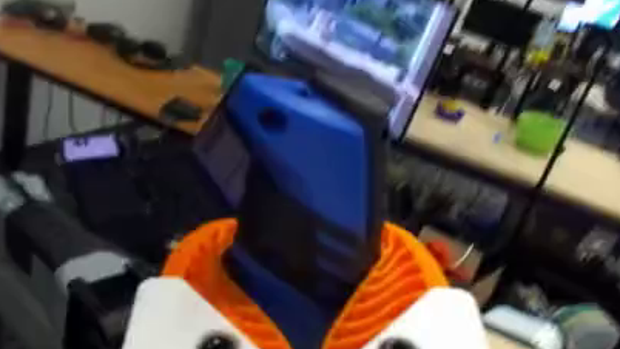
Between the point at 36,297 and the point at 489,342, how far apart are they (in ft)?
2.202

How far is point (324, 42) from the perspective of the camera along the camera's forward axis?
64.21 inches

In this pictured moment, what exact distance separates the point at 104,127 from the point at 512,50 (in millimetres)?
3808

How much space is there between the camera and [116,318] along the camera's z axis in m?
0.375

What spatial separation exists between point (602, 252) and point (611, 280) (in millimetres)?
400

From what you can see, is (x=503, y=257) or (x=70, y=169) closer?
(x=70, y=169)

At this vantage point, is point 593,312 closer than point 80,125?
Yes

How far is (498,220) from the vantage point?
3.038 m

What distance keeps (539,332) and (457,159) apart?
4.141 feet

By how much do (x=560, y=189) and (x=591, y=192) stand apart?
18.5 cm

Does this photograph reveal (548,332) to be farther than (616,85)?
No

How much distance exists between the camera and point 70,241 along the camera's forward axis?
1.448ft

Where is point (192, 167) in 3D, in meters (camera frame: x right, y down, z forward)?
(-0.240, -0.014, 1.139)

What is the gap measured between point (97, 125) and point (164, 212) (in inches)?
87.43

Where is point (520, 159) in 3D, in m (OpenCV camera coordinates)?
(0.853, -0.058, 2.330)

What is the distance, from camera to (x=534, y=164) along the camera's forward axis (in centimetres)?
231.9

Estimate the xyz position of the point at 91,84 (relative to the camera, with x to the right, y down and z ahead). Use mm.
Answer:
(-647, -267, 1655)

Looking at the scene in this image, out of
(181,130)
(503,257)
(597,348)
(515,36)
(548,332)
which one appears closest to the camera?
(548,332)

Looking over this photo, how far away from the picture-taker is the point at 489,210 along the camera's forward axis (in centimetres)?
316.2

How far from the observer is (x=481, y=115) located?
286.7 cm

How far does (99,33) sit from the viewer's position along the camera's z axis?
2044 millimetres

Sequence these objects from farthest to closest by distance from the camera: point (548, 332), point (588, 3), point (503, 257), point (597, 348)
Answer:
point (588, 3)
point (503, 257)
point (597, 348)
point (548, 332)

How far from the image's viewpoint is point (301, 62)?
5.546ft
